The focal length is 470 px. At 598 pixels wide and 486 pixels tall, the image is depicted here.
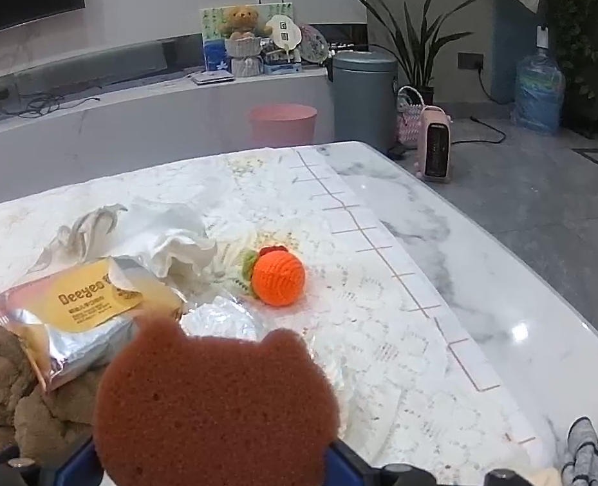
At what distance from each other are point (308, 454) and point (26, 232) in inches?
20.47

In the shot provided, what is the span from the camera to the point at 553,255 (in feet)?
4.205

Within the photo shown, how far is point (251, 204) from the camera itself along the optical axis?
1.768 feet

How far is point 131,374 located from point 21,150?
5.819 ft

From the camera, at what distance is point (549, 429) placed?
0.882 ft

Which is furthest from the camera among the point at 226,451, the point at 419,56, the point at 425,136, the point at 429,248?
the point at 419,56

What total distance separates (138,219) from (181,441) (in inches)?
12.37

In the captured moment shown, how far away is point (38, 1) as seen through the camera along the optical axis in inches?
57.05

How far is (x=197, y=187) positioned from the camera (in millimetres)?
582

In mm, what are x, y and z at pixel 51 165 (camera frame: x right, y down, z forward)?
(-898, -321, 1616)

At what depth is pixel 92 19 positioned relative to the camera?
1646mm

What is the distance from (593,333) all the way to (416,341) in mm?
169

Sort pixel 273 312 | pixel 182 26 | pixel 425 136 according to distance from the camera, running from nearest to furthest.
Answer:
1. pixel 273 312
2. pixel 425 136
3. pixel 182 26

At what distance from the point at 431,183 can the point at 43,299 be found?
1.537m

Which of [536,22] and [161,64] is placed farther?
[536,22]

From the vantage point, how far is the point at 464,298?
389mm

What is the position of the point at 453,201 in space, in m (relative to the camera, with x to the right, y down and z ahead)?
(0.512, -0.148, 1.544)

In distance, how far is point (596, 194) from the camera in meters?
1.700

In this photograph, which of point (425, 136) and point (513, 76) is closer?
point (425, 136)

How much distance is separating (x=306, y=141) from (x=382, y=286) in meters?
1.199

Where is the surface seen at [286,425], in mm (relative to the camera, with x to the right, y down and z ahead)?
(-2, 43, 110)

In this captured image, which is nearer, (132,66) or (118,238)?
(118,238)

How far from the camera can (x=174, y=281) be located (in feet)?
1.176
